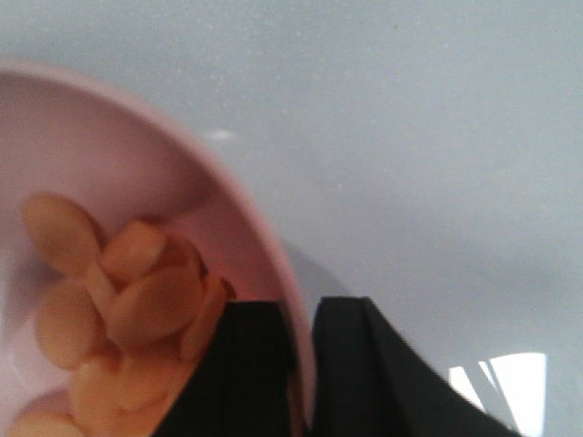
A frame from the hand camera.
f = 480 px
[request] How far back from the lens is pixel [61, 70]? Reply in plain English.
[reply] The distance from the camera to pixel [61, 70] is 16.1 centimeters.
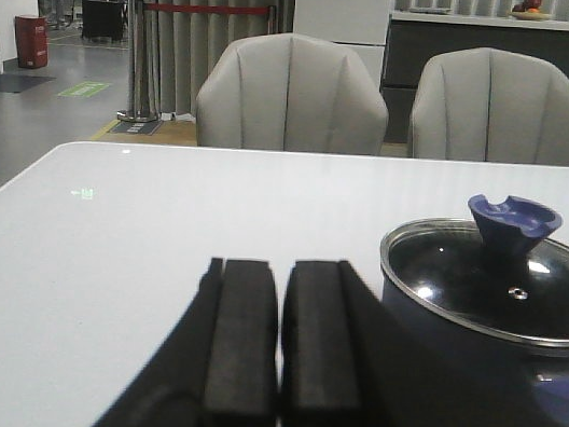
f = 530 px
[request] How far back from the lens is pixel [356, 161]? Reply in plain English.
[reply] The distance from the camera to pixel [356, 161] is 91.1 centimeters.
